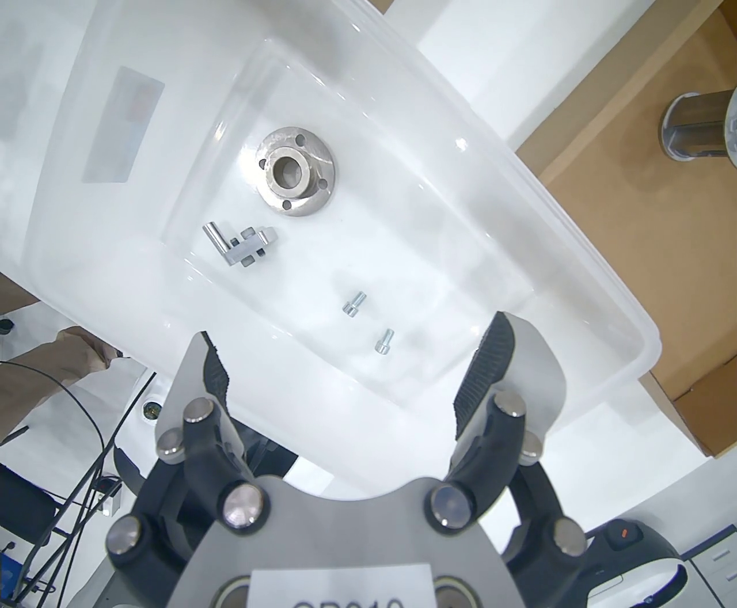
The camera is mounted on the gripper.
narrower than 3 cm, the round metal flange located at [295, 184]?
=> No.
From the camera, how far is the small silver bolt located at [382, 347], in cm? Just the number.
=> 25.9
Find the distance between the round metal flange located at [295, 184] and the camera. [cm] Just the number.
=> 19.3
